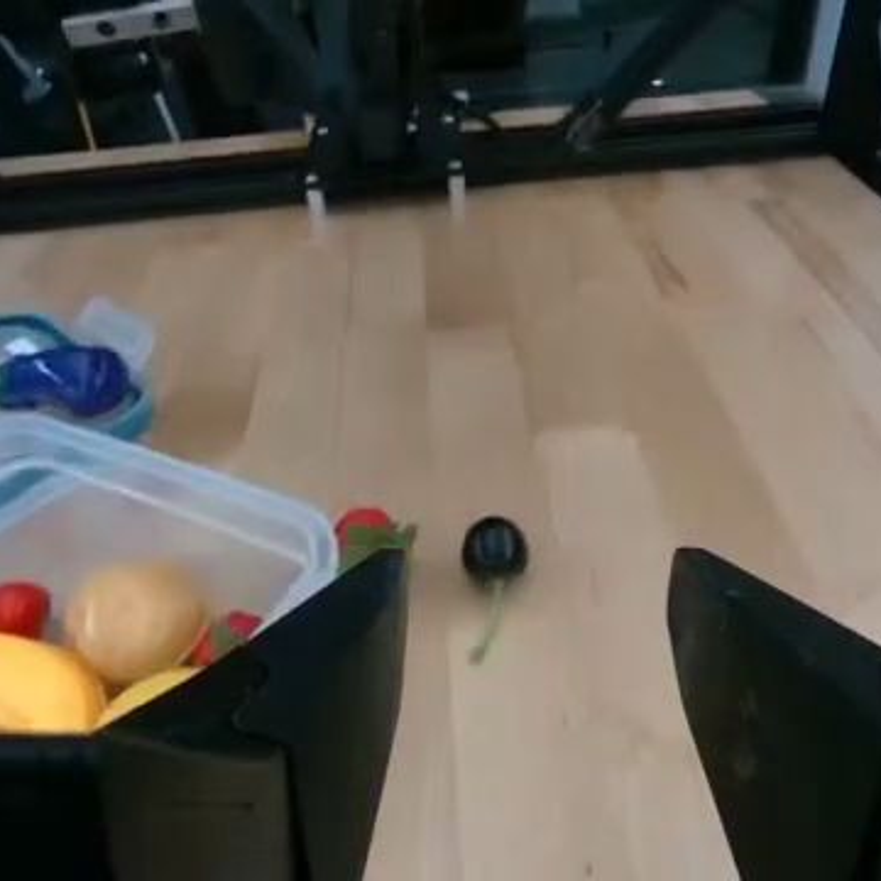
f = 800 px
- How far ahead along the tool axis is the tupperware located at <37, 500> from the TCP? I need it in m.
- 0.223 metres
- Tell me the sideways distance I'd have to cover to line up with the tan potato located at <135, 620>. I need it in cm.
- 12.2 centimetres to the left
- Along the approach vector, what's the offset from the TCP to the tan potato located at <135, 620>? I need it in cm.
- 12.9 centimetres
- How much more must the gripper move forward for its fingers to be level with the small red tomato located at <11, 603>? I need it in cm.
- 15.6 centimetres
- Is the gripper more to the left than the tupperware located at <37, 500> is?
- no
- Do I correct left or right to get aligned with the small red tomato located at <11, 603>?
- left
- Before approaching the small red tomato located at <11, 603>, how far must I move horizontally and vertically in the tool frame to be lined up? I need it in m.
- 0.181 metres to the left / 0.097 metres down
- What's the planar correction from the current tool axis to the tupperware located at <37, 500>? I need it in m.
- 0.204 metres to the left / 0.086 metres down
